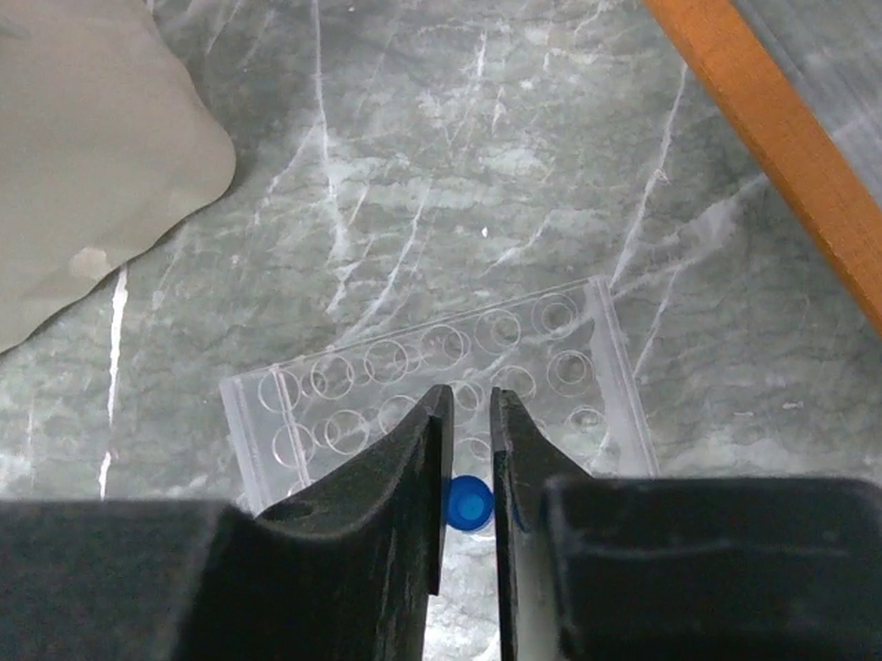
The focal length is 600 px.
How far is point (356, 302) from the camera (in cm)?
23.0
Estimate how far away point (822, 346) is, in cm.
21.1
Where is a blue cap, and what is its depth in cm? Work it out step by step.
Position in the image: (470, 496)
Edges: (469, 475), (469, 532)
Size in pixels = 532 − 475 = 57 px
True size ≈ 1.3 cm
Distance from the camera = focal length × true size ÷ size in pixels = 600 × 1.3 ÷ 57 = 13.7 cm
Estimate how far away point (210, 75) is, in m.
0.24
